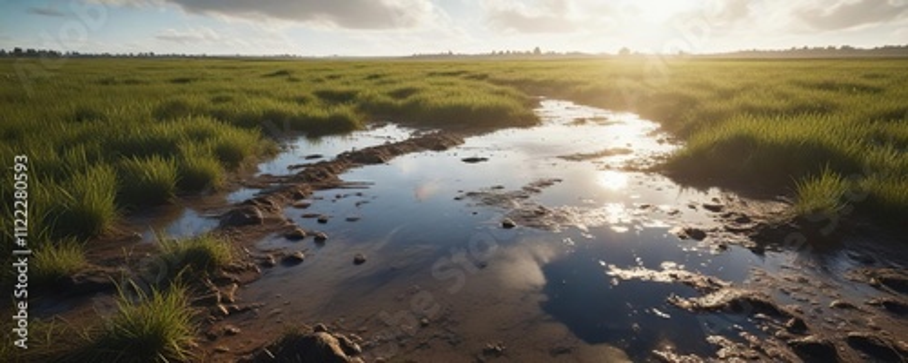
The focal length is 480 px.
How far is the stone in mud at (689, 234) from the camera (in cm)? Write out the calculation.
Edges: (674, 233), (707, 235)
Real size ≈ 36.5 cm
Size in the image = √((707 - 674)² + (235 - 233)²) = 33 px
Depth = focal length × real size / size in the image = 480 × 36.5 / 33 = 530.9 cm
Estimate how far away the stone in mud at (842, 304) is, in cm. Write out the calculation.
Edges: (829, 306), (859, 308)
Real size ≈ 24.0 cm
Size in the image = √((859 - 829)² + (308 - 306)²) = 30 px
Depth = focal length × real size / size in the image = 480 × 24.0 / 30 = 384.0 cm
